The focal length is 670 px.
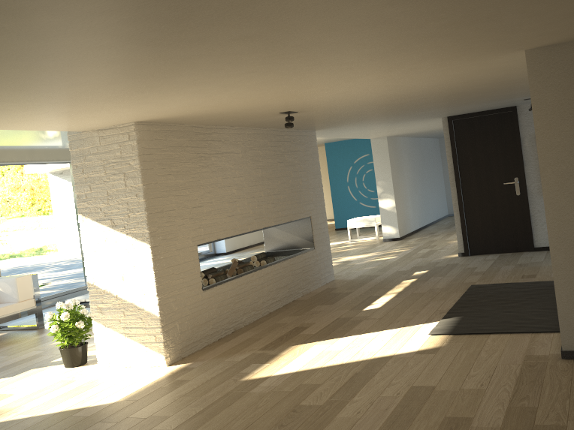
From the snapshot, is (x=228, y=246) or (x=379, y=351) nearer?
(x=379, y=351)

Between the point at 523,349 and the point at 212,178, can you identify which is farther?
the point at 212,178

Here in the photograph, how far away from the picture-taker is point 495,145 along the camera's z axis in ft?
29.3

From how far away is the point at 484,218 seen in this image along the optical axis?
9073mm

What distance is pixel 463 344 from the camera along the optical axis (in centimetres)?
484

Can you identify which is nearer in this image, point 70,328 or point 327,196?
point 70,328

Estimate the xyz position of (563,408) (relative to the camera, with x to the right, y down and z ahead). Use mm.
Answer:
(1403, 984, 3402)

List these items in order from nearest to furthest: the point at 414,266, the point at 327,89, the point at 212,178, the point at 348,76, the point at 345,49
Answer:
the point at 345,49, the point at 348,76, the point at 327,89, the point at 212,178, the point at 414,266

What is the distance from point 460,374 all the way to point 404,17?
2.35m

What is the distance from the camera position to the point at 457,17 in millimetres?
2930

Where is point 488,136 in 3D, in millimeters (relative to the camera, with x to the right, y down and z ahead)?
(2734, -1059, 8946)

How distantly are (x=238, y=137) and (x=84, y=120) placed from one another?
216 centimetres

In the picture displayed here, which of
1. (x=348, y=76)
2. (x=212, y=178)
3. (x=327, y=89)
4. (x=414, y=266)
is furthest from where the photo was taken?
(x=414, y=266)

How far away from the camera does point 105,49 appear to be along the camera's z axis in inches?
107

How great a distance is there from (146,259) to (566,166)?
10.4 ft

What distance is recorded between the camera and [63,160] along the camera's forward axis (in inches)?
396

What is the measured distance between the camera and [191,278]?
18.9ft

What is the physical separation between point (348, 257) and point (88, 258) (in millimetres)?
5971

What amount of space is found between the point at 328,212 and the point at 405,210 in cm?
790

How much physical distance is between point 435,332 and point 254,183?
102 inches

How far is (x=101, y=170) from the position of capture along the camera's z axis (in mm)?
5418

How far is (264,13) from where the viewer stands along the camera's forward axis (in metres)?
2.46

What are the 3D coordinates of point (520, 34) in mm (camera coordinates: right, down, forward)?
(1264, -976, 3551)
